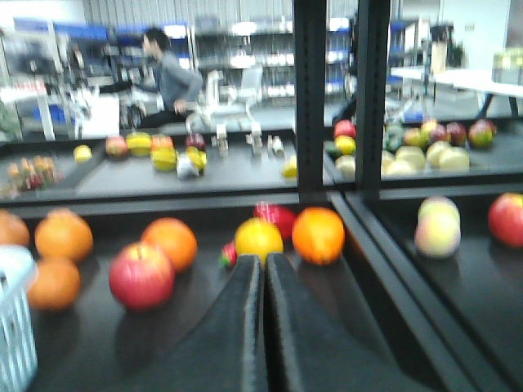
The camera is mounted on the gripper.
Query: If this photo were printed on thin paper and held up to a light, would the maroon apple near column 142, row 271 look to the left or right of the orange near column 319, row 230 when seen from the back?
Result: right
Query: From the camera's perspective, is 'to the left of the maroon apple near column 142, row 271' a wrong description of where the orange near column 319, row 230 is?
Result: yes
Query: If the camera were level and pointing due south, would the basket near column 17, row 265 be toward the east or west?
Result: east
